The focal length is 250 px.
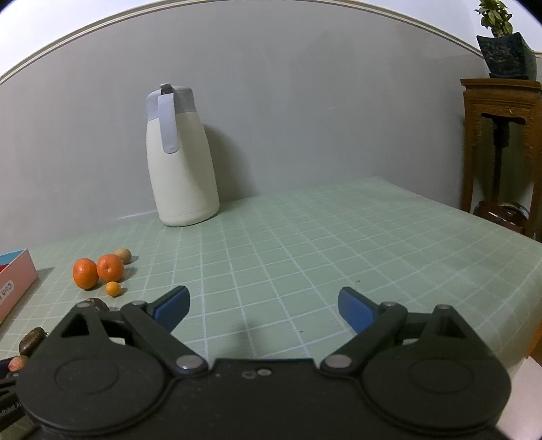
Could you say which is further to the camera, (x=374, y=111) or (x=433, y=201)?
(x=374, y=111)

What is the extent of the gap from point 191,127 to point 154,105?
87 mm

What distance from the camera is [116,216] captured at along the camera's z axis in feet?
1.849

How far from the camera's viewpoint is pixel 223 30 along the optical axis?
0.466 metres

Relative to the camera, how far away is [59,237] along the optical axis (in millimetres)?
540

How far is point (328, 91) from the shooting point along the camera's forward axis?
1.866ft

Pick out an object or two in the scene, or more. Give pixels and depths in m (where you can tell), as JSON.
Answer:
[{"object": "kumquat", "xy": [112, 288], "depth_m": 0.264}, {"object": "wooden stand", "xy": [501, 135]}, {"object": "tan fruit", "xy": [122, 255]}, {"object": "tangerines", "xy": [109, 267], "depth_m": 0.288}]

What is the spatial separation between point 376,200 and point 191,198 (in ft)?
1.209

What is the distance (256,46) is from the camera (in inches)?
19.57

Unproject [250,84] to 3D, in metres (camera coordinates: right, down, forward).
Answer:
(-0.033, -0.348, 0.528)

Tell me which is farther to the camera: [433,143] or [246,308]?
[433,143]

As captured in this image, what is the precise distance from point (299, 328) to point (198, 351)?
87 millimetres

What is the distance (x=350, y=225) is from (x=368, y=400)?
1.187 ft

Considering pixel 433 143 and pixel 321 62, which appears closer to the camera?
pixel 321 62

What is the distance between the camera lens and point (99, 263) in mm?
289

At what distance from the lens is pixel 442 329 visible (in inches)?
2.82

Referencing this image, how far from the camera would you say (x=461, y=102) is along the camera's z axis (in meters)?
0.656

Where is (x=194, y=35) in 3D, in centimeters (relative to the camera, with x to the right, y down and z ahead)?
(-16.8, -47.1, 45.7)
